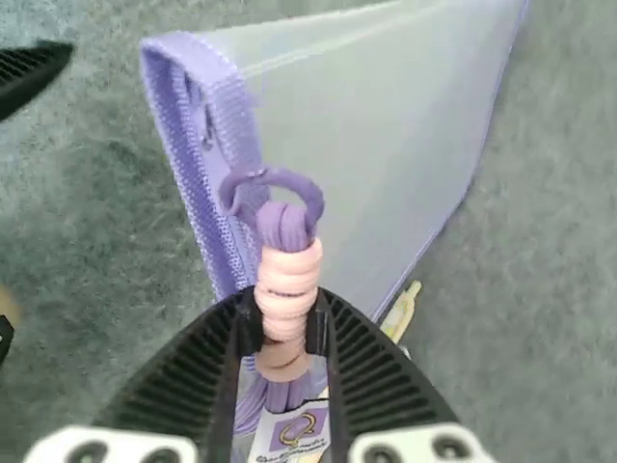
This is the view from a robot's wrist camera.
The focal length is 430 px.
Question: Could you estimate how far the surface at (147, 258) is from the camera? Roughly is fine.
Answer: 26 centimetres

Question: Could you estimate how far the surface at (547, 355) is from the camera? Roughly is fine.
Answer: 30 centimetres

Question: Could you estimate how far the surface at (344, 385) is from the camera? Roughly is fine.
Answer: 9 centimetres

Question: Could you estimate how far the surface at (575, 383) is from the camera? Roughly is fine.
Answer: 30 centimetres

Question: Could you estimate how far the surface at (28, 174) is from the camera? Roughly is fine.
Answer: 25 centimetres

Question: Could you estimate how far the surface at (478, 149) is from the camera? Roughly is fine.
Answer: 30 centimetres

